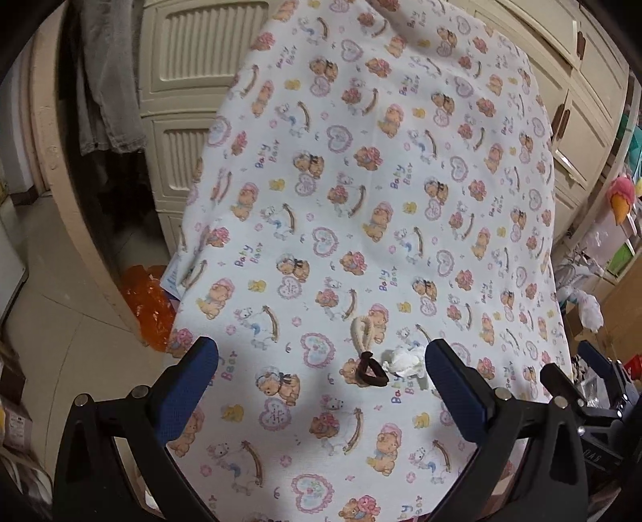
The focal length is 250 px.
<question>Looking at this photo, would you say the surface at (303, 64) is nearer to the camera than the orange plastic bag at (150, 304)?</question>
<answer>Yes.</answer>
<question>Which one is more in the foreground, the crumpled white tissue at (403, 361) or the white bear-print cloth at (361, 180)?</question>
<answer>Should be the crumpled white tissue.</answer>
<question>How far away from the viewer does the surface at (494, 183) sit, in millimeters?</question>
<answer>Approximately 280 mm.</answer>
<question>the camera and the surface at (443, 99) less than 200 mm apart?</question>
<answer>No.</answer>
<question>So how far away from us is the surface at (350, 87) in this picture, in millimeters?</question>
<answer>Maybe 245 mm.</answer>
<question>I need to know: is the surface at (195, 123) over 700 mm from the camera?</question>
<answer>No.</answer>
